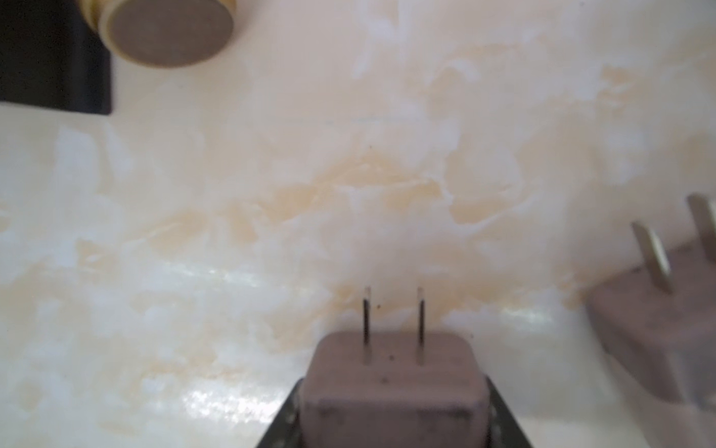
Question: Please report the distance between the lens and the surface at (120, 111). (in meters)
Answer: About 0.098 meters

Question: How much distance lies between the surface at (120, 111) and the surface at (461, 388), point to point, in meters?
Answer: About 0.108 meters

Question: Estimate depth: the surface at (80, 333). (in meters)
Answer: About 0.111 meters

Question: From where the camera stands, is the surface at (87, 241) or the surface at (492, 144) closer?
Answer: The surface at (492, 144)

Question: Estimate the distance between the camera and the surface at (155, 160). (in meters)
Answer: About 0.099 meters

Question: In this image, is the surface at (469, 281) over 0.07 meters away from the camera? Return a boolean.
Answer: True

